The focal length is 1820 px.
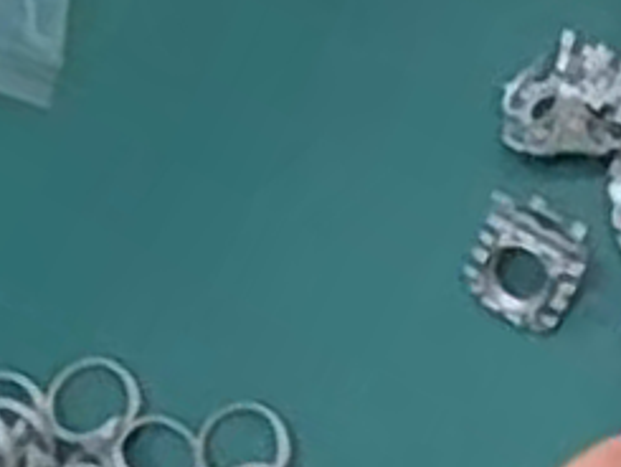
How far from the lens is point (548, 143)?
428 millimetres

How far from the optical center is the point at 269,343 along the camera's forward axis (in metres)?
0.48

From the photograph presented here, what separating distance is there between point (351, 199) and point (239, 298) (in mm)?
40

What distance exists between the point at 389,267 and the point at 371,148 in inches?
1.27

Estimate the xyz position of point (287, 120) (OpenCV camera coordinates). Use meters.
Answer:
(-0.006, -0.030, 0.485)

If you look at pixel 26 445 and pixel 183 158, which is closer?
pixel 26 445

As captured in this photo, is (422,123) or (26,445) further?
(422,123)

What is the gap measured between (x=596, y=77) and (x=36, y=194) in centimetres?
15.2

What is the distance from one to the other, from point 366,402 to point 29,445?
0.09 metres

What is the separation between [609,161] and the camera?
0.43 m

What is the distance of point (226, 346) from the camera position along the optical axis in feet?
1.57

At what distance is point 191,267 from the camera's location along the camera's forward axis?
0.48 meters

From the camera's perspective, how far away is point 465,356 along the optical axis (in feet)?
1.59

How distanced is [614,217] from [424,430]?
0.08m

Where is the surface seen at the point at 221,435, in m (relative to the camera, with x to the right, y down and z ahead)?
(-0.021, 0.047, 0.430)

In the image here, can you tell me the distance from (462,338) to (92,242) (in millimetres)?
100

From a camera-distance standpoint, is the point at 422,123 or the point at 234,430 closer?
the point at 234,430

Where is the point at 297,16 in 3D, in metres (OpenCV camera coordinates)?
(-0.003, -0.058, 0.484)

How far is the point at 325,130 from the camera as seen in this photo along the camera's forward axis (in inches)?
19.12

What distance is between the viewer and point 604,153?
42.8 centimetres

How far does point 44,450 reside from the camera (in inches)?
16.92
